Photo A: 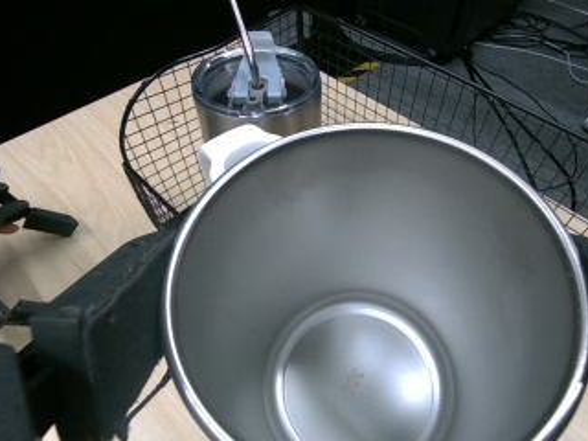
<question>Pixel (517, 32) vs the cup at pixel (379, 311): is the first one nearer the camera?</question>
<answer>no</answer>
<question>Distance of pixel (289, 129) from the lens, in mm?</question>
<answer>258</answer>
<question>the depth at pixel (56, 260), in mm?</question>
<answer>403</answer>
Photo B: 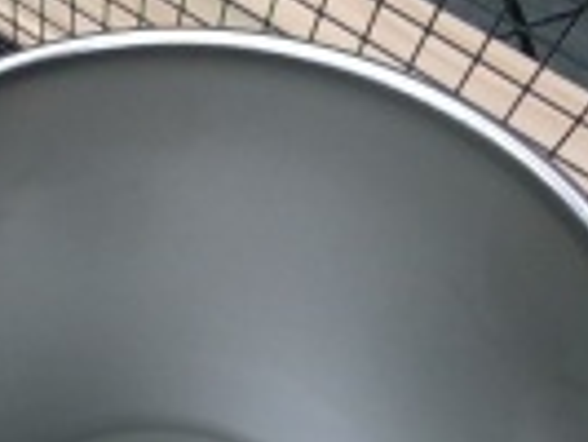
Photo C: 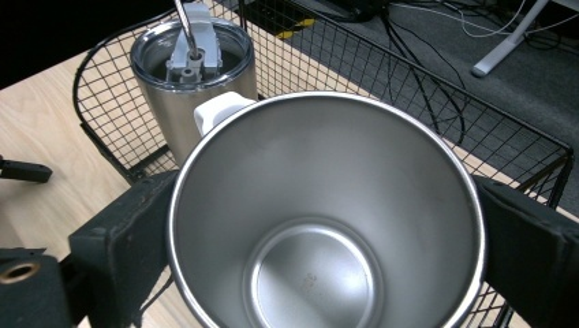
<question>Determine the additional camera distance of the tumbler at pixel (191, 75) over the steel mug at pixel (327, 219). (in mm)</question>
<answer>82</answer>
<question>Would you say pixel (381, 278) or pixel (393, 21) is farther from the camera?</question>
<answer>pixel (393, 21)</answer>
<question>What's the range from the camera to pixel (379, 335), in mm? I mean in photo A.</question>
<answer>112</answer>
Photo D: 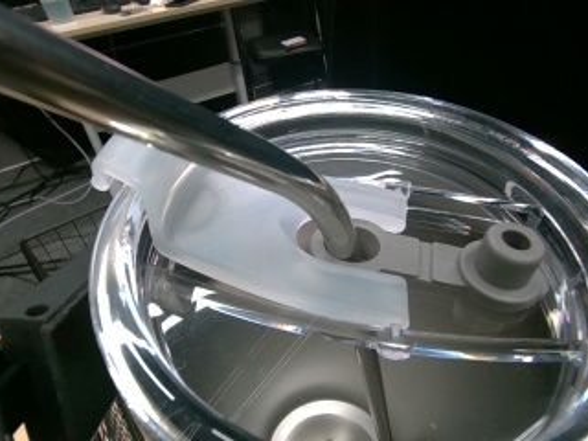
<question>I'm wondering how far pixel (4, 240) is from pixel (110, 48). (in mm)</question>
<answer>919</answer>
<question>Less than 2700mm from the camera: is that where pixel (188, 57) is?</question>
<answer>yes</answer>
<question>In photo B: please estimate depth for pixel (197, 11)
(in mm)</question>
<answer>366</answer>
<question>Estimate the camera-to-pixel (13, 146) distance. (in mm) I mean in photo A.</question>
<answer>500</answer>
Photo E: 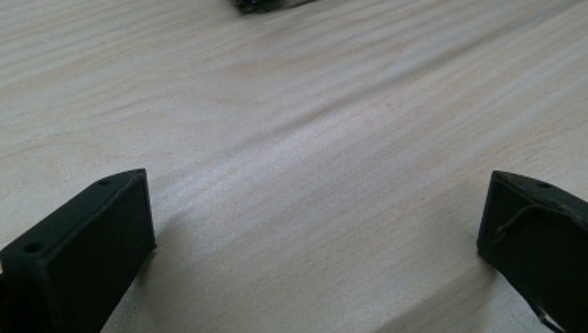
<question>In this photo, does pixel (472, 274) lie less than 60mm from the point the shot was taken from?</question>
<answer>no</answer>
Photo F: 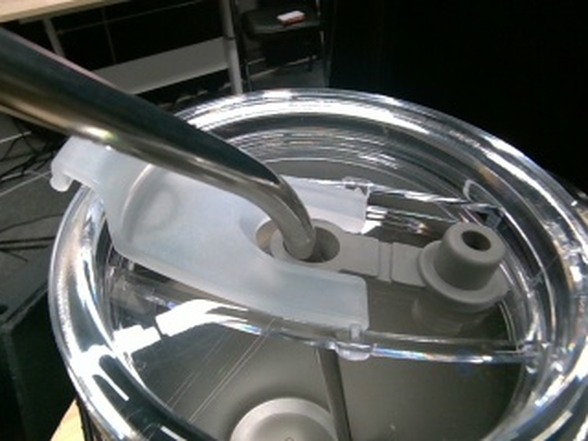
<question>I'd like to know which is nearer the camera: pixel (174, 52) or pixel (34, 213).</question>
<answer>pixel (34, 213)</answer>
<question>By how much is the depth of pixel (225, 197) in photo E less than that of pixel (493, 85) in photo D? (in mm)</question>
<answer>880</answer>
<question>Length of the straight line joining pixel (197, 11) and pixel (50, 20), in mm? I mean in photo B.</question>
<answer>55</answer>
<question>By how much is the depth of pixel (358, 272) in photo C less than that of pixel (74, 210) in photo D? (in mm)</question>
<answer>1699</answer>
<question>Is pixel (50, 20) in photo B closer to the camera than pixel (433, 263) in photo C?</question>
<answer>no</answer>
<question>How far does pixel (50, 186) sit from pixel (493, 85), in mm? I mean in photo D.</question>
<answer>1976</answer>
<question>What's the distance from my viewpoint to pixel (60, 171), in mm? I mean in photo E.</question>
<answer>109</answer>
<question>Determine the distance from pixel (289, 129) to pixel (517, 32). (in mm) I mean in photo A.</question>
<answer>2086</answer>
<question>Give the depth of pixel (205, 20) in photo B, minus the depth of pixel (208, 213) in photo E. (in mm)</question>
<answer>260</answer>
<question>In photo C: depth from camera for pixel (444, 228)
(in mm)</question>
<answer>85</answer>
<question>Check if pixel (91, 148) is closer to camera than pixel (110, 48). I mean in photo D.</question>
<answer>no</answer>
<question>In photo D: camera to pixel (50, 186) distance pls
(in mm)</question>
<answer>1995</answer>
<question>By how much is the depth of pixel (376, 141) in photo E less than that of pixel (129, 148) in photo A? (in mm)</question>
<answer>340</answer>
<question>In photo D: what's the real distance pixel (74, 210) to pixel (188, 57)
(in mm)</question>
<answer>903</answer>
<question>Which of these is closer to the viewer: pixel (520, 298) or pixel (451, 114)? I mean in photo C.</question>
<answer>pixel (520, 298)</answer>
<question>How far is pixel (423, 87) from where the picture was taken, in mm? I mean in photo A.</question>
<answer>1596</answer>
